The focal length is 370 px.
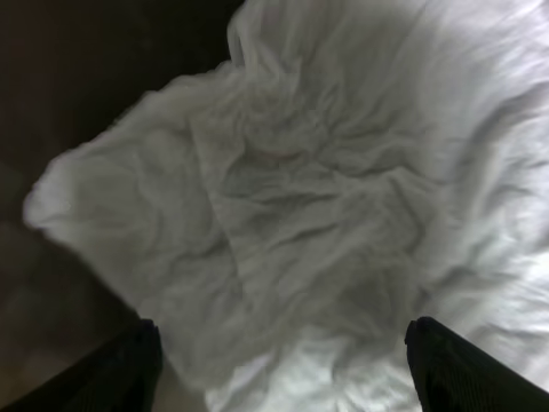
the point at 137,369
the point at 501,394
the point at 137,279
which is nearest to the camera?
the point at 501,394

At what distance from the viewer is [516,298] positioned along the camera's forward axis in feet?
0.36

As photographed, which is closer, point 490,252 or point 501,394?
point 501,394

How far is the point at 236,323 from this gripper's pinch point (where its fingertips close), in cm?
1.6

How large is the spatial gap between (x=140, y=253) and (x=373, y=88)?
80 millimetres

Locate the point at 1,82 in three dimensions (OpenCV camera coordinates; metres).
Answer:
(-0.072, -0.032, 0.099)

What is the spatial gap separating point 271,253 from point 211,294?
2.1 cm

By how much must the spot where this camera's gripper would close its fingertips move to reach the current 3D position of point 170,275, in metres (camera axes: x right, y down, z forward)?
(-0.030, -0.014, 0.011)

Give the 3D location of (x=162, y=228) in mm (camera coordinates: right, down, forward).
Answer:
(-31, 6, 105)

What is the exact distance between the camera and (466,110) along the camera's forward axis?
0.10 meters

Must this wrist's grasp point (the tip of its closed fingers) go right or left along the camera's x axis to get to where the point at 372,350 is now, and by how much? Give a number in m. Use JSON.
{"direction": "right", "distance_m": 0.028}

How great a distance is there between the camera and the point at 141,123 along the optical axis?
100 mm

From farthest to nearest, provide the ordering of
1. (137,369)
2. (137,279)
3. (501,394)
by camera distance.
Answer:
(137,279) → (137,369) → (501,394)

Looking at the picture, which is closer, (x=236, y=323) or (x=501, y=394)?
(x=501, y=394)

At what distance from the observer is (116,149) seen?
0.10 metres

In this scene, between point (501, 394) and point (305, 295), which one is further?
point (305, 295)

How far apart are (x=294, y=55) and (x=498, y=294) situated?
0.09 meters

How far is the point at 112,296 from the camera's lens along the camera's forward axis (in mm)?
106

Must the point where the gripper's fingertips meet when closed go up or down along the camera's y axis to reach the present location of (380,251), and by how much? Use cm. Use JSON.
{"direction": "up", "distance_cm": 2.1}

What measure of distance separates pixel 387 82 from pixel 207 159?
0.178 feet

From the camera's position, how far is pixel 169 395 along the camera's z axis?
0.11 meters

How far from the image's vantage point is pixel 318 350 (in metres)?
0.11

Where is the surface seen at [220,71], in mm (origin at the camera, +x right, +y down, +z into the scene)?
(-15, -36, 100)

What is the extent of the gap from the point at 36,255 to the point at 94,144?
0.04 meters

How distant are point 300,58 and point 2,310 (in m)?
0.11

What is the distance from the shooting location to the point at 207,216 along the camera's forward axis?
10.5 cm

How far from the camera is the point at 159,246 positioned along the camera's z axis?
0.10 m
